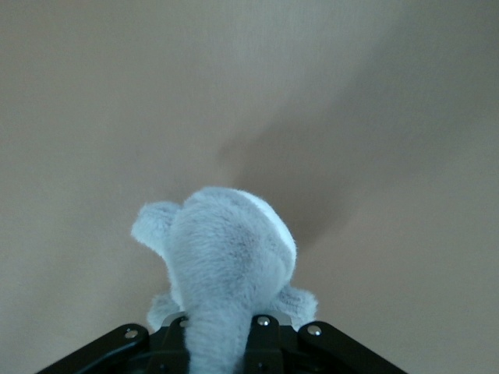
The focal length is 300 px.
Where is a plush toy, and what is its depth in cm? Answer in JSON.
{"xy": [226, 247], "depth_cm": 13.0}
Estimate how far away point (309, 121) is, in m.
0.22
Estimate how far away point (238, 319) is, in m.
0.11
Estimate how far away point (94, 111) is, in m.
0.22
